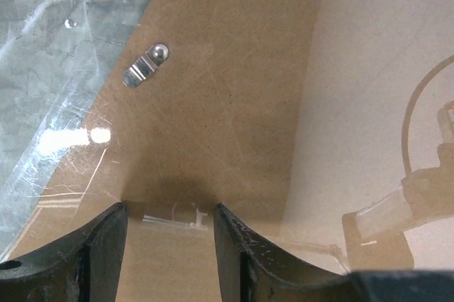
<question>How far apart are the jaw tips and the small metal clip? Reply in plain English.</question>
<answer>The small metal clip sits 0.066 m from the gripper's fingertips.</answer>
